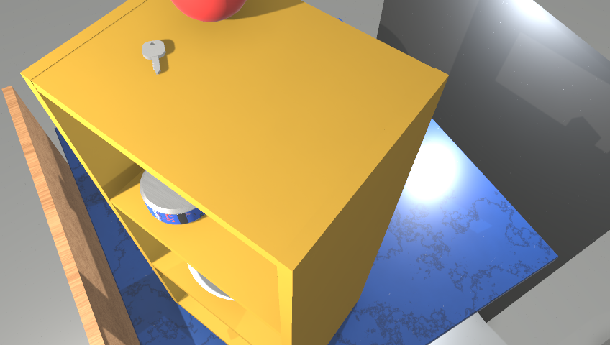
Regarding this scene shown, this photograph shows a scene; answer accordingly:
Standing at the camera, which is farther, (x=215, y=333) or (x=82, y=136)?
(x=215, y=333)

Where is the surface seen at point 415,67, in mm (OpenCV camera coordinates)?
(97, -92, 419)

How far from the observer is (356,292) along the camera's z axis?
814mm

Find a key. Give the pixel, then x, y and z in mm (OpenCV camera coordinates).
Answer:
(154, 53), at (-131, -104, 415)

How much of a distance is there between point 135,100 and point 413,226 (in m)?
0.77

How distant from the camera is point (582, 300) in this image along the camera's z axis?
181.8 cm

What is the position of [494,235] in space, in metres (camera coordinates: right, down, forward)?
(0.412, 0.137, 1.036)

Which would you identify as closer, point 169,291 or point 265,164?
point 265,164

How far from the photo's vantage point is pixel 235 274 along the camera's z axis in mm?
529

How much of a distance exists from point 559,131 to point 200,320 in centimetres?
88.4

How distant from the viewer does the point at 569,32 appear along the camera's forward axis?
972 millimetres

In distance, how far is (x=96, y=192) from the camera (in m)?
1.06

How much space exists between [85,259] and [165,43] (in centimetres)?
64.1

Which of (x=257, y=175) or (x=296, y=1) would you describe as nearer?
(x=257, y=175)

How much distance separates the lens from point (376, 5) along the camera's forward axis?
2.70m

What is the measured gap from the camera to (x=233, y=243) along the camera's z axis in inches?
21.62

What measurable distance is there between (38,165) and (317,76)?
734mm

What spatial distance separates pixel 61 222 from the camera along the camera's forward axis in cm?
86.3
